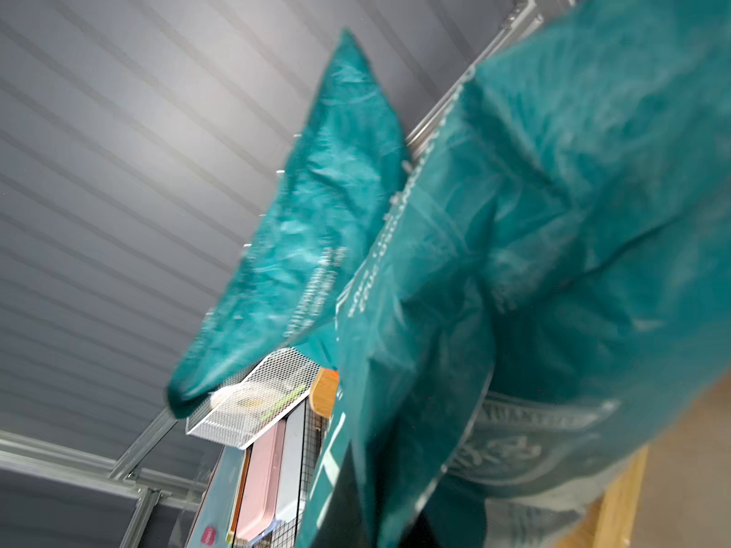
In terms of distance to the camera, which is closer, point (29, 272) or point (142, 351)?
point (29, 272)

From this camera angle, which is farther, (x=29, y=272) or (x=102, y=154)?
(x=29, y=272)

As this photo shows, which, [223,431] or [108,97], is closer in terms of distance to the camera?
[108,97]

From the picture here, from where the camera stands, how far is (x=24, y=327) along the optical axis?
0.544 m

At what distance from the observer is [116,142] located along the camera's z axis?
0.397 metres

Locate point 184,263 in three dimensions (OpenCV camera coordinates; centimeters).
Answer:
(-28.8, -1.6, 50.3)

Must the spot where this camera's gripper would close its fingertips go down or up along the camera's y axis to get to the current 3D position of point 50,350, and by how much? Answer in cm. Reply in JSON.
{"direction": "down", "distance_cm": 7.9}

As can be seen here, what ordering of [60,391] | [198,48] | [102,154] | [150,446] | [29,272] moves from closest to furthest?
[198,48]
[102,154]
[29,272]
[60,391]
[150,446]

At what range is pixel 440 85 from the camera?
0.389m

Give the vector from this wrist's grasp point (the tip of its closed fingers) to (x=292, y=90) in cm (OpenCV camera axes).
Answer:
(-9.3, -26.0, 28.3)

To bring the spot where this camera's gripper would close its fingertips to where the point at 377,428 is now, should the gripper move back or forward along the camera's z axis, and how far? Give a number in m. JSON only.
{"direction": "back", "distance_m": 0.021}

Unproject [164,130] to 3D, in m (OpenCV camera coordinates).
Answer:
(-0.251, -0.168, 0.394)

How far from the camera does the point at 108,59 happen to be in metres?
0.349

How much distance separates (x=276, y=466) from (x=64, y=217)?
1.758 feet

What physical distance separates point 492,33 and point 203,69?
0.345 meters

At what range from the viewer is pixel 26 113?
372 millimetres

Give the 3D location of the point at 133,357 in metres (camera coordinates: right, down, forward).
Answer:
(-0.439, 0.149, 0.606)

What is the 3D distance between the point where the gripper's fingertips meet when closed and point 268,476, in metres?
0.644

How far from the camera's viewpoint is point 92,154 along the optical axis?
0.403 m

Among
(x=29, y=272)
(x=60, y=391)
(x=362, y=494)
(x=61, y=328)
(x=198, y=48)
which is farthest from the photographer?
(x=60, y=391)

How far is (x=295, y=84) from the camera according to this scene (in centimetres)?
37.6

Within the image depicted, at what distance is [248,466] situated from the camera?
0.737m

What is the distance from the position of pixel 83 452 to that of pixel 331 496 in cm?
101.1

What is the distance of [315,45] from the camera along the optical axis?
0.356 m

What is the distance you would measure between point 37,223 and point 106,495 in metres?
0.665

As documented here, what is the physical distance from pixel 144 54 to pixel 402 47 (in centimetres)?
29.2

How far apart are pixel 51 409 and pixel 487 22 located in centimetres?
100.5
